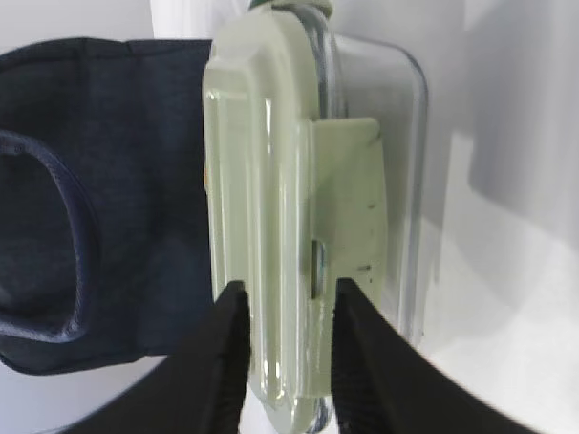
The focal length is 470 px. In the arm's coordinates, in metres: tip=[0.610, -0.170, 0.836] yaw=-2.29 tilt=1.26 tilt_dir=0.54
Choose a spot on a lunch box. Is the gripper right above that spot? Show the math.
Lunch box: pixel (269, 192)
Spot straight below the gripper: (488, 285)
Offset right in the image ≈ -0.022 m
Offset up in the image ≈ 0.028 m
Image right, in the arm's axes = (cos(yaw), sin(yaw)) = (cos(-2.29), sin(-2.29)) = (-0.659, -0.752)
Image up, in the arm's axes = (-sin(yaw), cos(yaw)) = (0.752, -0.659)
Move = offset right · image right + offset up · image up = -0.022 · (-0.659, -0.752) + 0.028 · (0.752, -0.659) = (0.036, -0.002) m
Goal = tip + move = (0.610, -0.170) + (0.036, -0.002) = (0.646, -0.172) m
Distance to move = √(0.036² + (-0.002)²) = 0.036 m
Lined up (within 0.02 m)? 0.036 ≥ 0.02, so no
